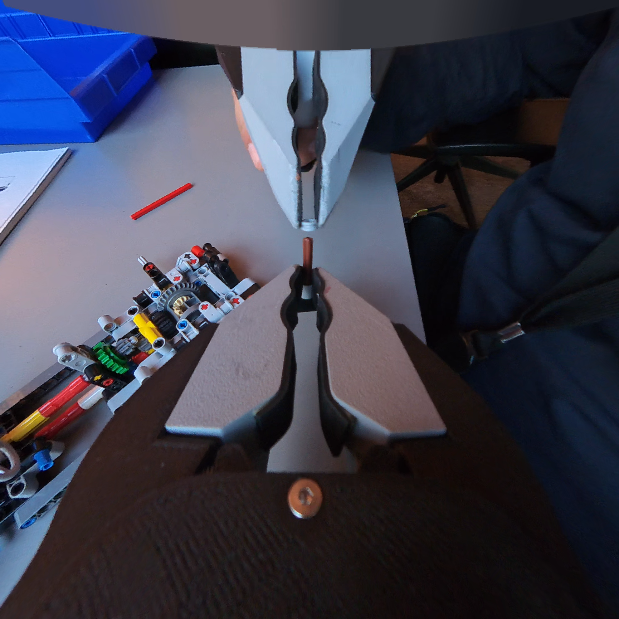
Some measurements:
Guess how far the surface at (6, 467) is from the lens. Measure in centimetres.
12.9
Assess if the surface at (497, 482) is at a larger distance from the camera than the surface at (85, 189). Write 1 for yes and 0 for no.
0
Estimate how far from the lens the surface at (12, 93) is. Measure in centimetres.
28.8
